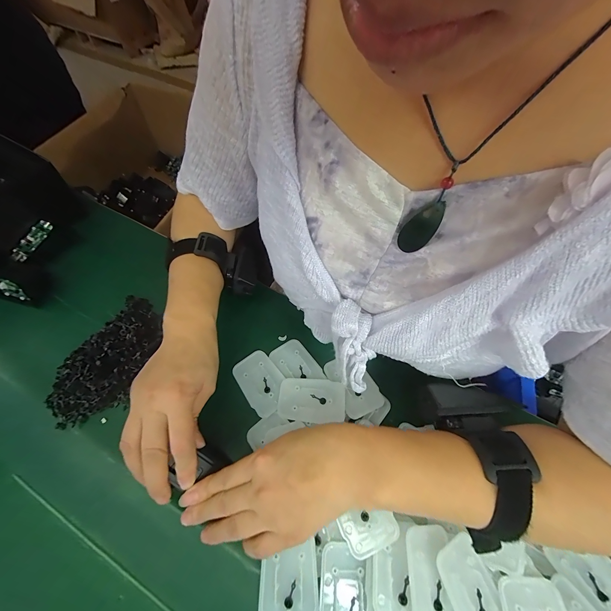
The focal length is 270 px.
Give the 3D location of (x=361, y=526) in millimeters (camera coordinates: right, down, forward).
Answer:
(47, 184, 224)

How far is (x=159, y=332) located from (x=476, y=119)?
1.148 feet

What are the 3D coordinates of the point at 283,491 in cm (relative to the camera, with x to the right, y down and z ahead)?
(-1.5, 13.0, 18.8)

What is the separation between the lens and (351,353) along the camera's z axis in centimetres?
20.1

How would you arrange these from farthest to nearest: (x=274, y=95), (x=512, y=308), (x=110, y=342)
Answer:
(x=110, y=342) → (x=274, y=95) → (x=512, y=308)

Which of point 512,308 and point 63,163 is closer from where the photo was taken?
point 512,308

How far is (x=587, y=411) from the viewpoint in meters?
0.182

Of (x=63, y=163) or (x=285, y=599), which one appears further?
(x=63, y=163)

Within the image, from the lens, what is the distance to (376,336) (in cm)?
18.8

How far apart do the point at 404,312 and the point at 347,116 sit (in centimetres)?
12.5

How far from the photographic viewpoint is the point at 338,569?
220 mm

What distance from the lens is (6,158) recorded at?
431 millimetres

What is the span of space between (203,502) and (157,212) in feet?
2.521

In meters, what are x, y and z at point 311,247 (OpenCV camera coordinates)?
(0.005, -0.043, 0.200)

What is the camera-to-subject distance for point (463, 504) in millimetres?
177

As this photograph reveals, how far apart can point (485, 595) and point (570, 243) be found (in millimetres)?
262

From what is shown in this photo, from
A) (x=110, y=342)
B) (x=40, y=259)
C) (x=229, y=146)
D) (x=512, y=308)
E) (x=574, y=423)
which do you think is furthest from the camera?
(x=40, y=259)

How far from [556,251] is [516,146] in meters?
0.052

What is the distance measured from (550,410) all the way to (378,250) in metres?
0.517

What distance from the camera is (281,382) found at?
0.979 ft

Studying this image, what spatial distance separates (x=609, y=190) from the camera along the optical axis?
109 millimetres

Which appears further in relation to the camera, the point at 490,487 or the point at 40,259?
the point at 40,259

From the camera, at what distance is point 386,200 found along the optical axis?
0.164 metres
